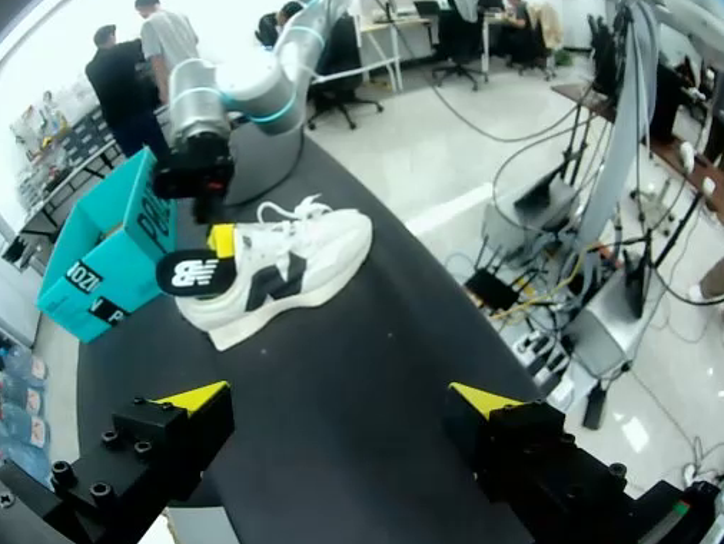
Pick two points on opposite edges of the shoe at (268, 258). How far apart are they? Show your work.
Physical span ≈ 14.1 cm
Endpoints: (240, 225), (310, 307)
Span in pixels = sqrt((310 - 240)^2 + (307 - 225)^2) = 108 px
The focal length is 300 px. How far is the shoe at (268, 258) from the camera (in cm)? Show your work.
Depth = focal length * physical span / span in pixels = 300 * 14.1 / 108 = 39.2 cm
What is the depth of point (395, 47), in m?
2.454
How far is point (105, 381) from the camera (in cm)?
40.0
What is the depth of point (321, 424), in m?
0.311
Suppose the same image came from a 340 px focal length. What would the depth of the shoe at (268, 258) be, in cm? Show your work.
Depth = focal length * physical span / span in pixels = 340 * 14.1 / 108 = 44.4 cm
